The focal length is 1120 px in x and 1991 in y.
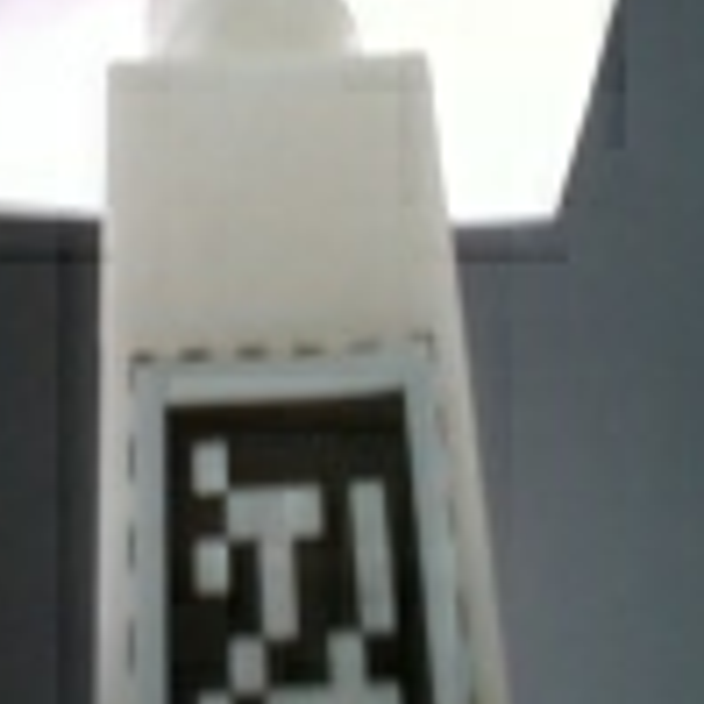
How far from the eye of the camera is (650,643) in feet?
0.969

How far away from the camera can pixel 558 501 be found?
26.4 cm

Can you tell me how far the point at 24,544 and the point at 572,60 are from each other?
0.139 m

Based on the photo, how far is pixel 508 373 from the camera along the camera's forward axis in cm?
24.3

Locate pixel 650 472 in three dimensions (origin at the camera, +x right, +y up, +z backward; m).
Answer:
(0.068, -0.016, -0.264)

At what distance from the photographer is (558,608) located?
0.929ft

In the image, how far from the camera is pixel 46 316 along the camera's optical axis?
0.217 m

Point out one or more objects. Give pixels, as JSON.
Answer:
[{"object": "held leg", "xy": [302, 508]}]

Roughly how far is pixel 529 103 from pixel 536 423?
8.6cm

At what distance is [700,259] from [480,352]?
0.044 meters

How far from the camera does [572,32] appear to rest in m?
0.167

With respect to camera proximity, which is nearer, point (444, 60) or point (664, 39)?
point (444, 60)

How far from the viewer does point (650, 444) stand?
0.259 meters

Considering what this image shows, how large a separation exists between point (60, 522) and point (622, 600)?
0.138 m

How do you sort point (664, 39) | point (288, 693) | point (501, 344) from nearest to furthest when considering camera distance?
point (288, 693), point (664, 39), point (501, 344)

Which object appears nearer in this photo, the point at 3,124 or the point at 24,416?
the point at 3,124

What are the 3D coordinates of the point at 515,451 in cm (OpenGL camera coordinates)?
(3.6, -1.2, -25.5)

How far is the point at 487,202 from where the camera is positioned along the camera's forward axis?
0.180m
